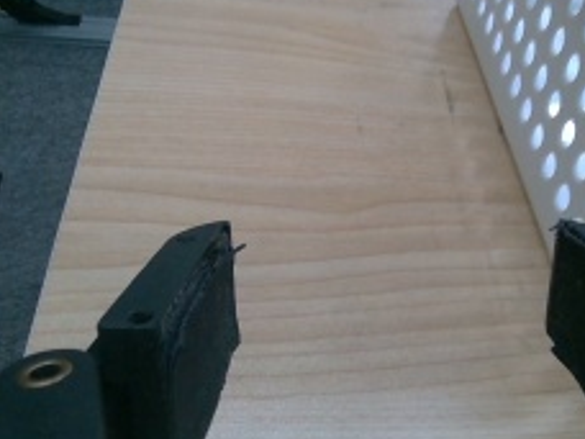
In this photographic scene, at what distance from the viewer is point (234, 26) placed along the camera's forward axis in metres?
0.269

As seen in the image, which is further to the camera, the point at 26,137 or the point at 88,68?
the point at 88,68

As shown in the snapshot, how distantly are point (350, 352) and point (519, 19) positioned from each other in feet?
0.496

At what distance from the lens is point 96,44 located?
1.265m

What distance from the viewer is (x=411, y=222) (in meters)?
0.203

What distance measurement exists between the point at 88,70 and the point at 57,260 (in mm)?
1137

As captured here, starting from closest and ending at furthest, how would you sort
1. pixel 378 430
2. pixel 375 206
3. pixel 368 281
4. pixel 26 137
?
1. pixel 378 430
2. pixel 368 281
3. pixel 375 206
4. pixel 26 137

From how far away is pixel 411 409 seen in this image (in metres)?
0.159

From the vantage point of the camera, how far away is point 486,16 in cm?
25.5

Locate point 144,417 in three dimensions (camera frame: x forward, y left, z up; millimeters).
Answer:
(70, 18, -25)

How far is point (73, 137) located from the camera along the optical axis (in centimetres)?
109.3

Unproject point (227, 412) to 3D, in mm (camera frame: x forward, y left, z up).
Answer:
(156, 18, -54)

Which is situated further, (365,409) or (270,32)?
(270,32)

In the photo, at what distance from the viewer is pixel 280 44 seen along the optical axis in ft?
0.864

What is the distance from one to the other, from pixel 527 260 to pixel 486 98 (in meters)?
0.090

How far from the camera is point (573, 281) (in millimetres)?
90

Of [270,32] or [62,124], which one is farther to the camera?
[62,124]

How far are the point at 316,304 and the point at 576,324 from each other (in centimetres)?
9.8

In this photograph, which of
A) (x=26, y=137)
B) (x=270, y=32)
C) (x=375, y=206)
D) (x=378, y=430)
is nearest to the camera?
(x=378, y=430)

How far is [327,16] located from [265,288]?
16.2 cm

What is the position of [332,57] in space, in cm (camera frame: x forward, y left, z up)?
(26.1, -1.9, 7.5)

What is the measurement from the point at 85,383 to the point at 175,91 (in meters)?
0.188

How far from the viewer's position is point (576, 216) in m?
0.180
